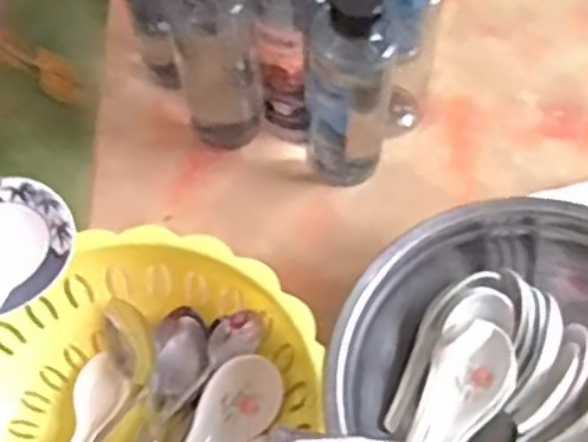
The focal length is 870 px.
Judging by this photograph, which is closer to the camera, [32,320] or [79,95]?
[32,320]

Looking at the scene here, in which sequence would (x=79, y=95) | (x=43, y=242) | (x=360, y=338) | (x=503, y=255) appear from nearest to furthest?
(x=43, y=242) → (x=360, y=338) → (x=503, y=255) → (x=79, y=95)

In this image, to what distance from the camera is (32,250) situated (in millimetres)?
483

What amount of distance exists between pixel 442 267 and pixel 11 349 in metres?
0.29

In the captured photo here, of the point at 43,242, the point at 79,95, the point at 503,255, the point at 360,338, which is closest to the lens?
the point at 43,242

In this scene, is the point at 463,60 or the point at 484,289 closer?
the point at 484,289

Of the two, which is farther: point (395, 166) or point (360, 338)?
point (395, 166)

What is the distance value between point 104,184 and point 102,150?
2.8 cm

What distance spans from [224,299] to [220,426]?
0.275 feet

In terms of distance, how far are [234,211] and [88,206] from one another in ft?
0.35

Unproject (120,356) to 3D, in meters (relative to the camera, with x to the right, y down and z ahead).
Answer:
(-0.115, 0.090, 0.586)

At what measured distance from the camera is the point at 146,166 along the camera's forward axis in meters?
0.67

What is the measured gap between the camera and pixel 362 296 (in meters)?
0.55

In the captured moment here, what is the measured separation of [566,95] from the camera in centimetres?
68.9

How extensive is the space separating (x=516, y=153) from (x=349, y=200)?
13.8 cm

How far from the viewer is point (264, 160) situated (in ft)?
2.20

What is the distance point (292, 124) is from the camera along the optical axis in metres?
0.66

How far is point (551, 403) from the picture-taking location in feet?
1.78

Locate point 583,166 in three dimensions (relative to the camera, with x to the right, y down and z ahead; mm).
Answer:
(222, -42, 657)

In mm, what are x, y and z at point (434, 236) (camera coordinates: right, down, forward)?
(92, 10, 565)

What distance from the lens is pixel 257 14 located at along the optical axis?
57.8 cm

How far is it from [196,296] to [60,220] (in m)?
0.13

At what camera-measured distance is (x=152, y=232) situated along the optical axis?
568 millimetres
